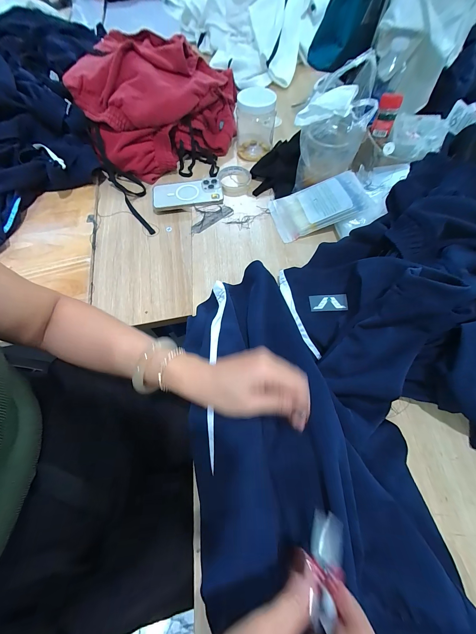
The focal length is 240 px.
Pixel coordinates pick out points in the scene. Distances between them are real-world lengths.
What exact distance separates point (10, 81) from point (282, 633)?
94.6cm

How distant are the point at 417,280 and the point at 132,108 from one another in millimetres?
657

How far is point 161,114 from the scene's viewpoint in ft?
1.83

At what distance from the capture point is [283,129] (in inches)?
30.58

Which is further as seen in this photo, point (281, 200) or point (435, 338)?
point (281, 200)

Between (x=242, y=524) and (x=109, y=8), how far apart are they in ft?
6.46

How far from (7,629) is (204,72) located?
97.3cm

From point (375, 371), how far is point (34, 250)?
2.214ft

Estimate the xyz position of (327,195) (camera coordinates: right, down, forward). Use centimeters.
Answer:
(17.3, -23.3, 46.4)

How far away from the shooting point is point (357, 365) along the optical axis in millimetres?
303

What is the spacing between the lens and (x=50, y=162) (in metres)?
0.54

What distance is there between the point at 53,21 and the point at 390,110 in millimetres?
948

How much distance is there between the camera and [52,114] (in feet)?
1.79

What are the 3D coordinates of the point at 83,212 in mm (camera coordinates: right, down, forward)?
(-359, -241, 560)

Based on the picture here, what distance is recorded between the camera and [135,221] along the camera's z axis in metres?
0.56

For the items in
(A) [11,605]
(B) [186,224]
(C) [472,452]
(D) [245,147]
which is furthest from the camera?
(D) [245,147]

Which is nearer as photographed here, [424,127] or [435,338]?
[435,338]

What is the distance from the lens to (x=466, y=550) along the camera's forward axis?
27.5cm

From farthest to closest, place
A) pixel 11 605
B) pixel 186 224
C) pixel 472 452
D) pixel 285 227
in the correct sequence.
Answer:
pixel 186 224 → pixel 285 227 → pixel 472 452 → pixel 11 605

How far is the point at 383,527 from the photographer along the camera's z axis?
0.864ft

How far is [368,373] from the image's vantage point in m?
0.29

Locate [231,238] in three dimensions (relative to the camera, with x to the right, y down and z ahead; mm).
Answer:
(-13, -156, 478)

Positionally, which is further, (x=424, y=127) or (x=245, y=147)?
(x=245, y=147)
